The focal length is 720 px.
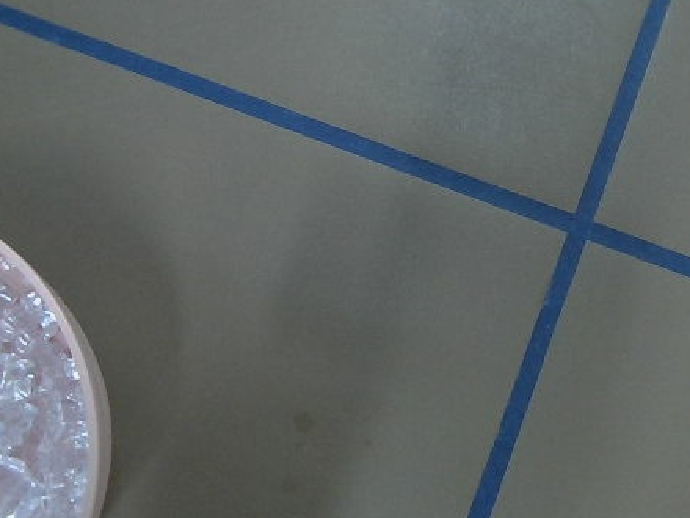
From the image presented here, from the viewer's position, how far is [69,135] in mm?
377

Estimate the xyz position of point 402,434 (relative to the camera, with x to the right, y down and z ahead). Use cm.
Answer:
(2.8, 8.5, 35.0)

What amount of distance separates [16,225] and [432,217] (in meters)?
0.21

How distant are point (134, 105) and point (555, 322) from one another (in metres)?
0.24

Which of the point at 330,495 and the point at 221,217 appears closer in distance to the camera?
the point at 330,495

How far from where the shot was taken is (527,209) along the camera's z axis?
36.8 centimetres

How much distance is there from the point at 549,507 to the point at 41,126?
31.8 centimetres

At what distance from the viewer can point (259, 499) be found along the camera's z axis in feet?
1.13

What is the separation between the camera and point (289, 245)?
1.202 ft

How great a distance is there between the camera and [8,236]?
368 mm

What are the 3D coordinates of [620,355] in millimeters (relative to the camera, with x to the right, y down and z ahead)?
(136, 48, 355)

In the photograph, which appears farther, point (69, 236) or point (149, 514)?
point (69, 236)

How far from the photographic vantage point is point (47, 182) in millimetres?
373

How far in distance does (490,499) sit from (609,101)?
0.21 metres

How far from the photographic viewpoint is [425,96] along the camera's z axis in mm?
378

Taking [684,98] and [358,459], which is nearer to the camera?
[358,459]

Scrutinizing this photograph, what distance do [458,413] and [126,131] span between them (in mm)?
221

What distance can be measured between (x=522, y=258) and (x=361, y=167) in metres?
0.09

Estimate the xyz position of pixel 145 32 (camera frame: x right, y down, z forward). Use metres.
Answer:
(-0.105, -0.119, 0.386)

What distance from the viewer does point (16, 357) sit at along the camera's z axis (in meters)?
0.32

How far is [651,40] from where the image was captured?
1.253 ft
